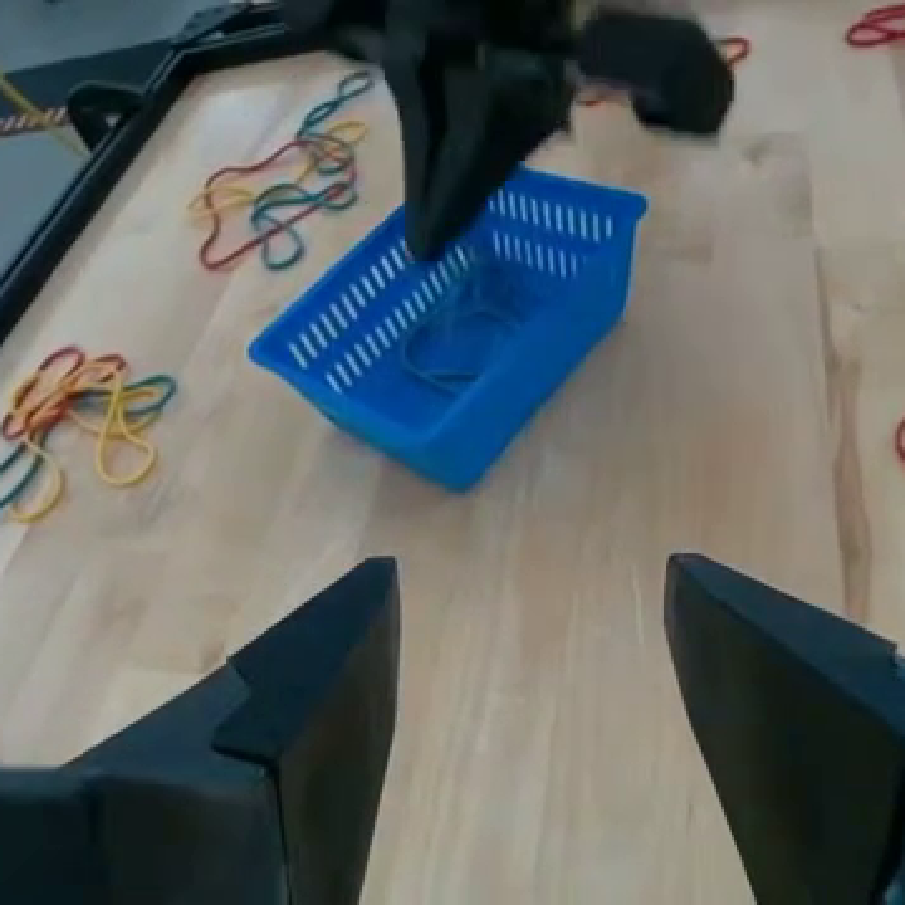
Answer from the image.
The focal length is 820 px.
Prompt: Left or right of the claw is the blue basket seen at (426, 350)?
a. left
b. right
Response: a. left

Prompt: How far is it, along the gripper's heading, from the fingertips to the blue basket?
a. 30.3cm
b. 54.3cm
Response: a. 30.3cm

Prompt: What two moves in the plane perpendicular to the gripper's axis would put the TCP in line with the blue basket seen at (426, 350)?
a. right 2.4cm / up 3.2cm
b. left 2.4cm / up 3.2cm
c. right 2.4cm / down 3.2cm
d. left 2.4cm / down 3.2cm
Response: d. left 2.4cm / down 3.2cm

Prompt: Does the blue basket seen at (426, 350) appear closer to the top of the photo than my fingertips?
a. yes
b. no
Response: a. yes

